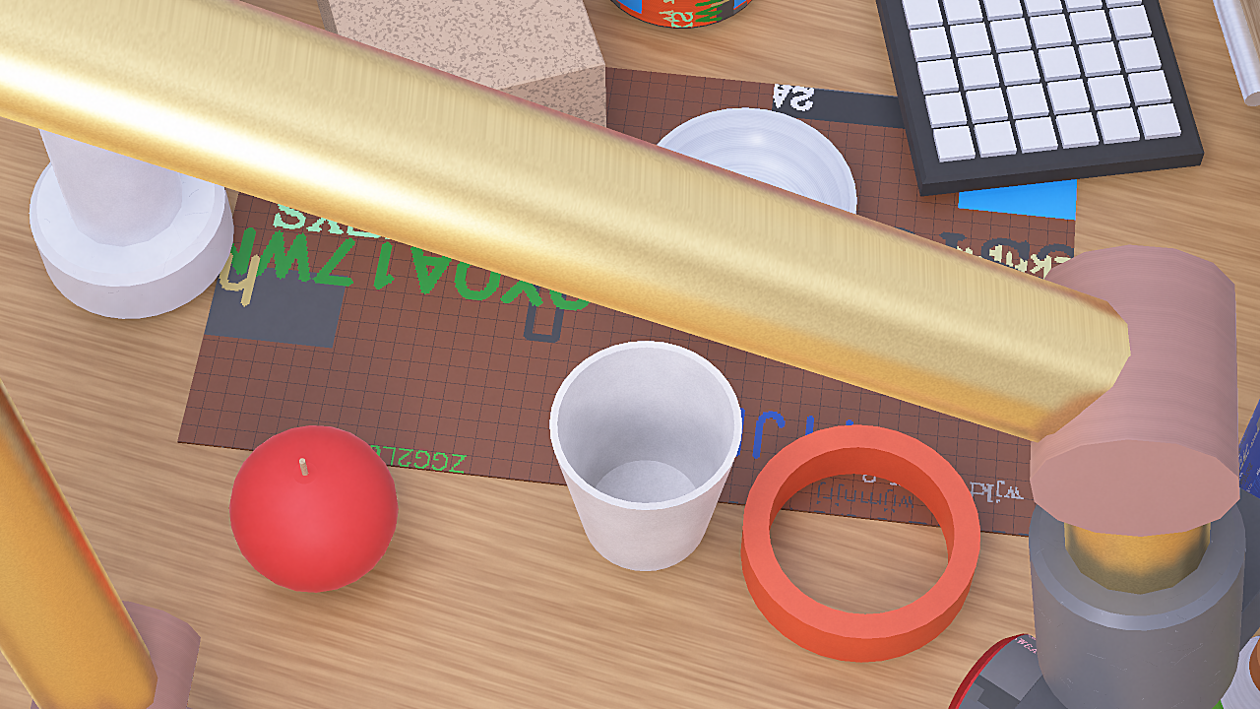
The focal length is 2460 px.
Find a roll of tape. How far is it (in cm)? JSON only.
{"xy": [890, 465], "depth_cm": 103.5}
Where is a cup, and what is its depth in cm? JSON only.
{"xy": [645, 449], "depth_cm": 104.1}
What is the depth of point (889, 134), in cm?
113.7
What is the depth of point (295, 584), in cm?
99.1
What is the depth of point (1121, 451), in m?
0.622
